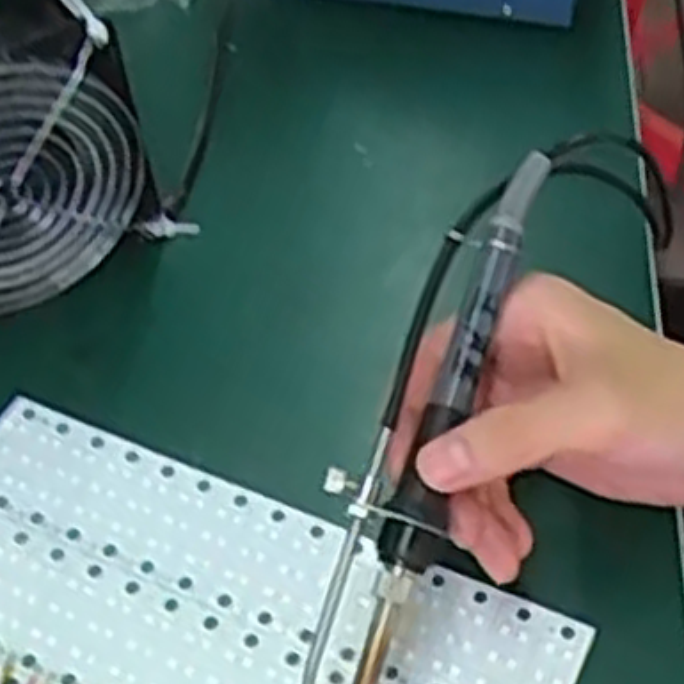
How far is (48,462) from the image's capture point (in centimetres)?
47.8

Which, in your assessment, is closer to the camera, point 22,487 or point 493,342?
point 493,342

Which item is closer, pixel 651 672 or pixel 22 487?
pixel 651 672

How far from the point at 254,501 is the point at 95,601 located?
0.064m

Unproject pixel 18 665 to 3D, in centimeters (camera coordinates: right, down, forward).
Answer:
(-10.6, 10.7, 42.5)

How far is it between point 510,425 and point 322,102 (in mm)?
288

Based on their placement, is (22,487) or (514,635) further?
(22,487)

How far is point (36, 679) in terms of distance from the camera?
0.421 metres

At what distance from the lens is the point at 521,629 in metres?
0.415

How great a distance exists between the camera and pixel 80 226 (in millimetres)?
517

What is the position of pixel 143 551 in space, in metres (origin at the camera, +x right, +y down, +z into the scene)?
(-0.070, 0.074, 0.449)

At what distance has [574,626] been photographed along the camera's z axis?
1.356ft

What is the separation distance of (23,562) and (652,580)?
0.728 ft

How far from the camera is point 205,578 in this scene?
17.33 inches

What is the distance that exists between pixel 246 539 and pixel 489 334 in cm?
11.8

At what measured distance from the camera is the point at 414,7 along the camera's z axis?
65.1cm

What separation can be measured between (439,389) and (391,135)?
221mm

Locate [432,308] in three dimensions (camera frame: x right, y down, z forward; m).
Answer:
(0.030, -0.011, 0.411)

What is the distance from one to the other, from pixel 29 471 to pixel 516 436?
196 mm

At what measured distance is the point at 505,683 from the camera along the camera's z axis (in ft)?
1.328

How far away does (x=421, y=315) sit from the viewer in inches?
16.02
